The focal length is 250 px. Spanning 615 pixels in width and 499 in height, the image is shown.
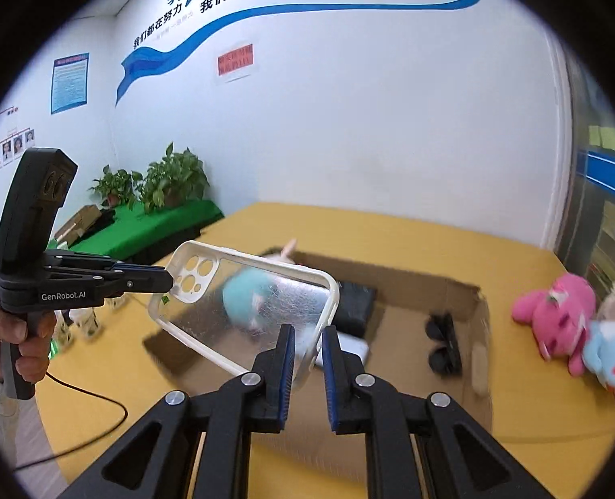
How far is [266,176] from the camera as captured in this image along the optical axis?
113.0 cm

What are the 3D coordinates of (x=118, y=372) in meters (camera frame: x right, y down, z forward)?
(-0.353, 0.221, 0.316)

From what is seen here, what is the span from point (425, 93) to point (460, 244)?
54.2cm

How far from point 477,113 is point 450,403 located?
0.950 m

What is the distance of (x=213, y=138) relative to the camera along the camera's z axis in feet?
3.803

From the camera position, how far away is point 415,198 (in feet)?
2.872

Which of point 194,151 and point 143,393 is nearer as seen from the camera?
point 143,393

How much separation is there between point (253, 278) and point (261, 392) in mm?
121

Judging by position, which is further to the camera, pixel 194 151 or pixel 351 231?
pixel 194 151

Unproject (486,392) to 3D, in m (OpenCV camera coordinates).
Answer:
(0.213, 0.164, 0.197)

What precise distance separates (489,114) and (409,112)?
308 mm

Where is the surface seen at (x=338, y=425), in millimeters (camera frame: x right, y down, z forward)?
(10, 55, 62)

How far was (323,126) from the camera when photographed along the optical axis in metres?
0.908

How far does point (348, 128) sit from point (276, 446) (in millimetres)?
977

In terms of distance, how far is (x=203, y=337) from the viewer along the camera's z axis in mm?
168

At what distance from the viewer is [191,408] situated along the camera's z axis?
0.202 feet

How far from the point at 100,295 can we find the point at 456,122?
0.989m

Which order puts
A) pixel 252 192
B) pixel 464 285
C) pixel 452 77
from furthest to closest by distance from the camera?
1. pixel 252 192
2. pixel 452 77
3. pixel 464 285

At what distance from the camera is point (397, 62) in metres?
0.664

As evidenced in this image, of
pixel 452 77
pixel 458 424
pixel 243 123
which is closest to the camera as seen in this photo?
pixel 458 424

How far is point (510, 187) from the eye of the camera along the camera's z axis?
2.185ft

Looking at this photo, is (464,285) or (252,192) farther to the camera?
(252,192)

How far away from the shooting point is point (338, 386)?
74 mm
